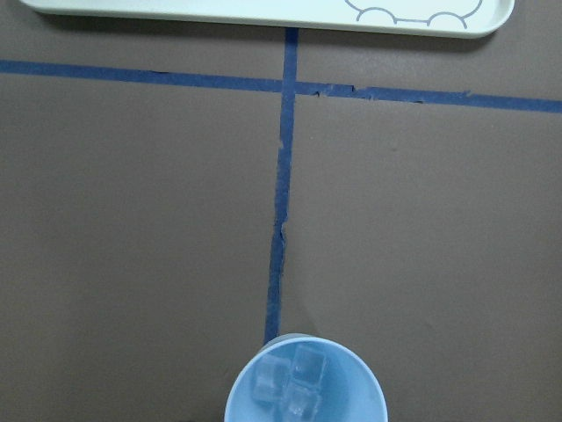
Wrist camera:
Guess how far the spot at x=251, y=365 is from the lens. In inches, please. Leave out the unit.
7.7
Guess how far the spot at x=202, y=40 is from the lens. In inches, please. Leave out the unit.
12.0
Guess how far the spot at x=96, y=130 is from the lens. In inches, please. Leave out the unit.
11.5
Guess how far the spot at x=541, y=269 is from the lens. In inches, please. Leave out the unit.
11.3
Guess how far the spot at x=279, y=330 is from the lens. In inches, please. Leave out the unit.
10.9
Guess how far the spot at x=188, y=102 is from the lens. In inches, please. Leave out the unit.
11.7
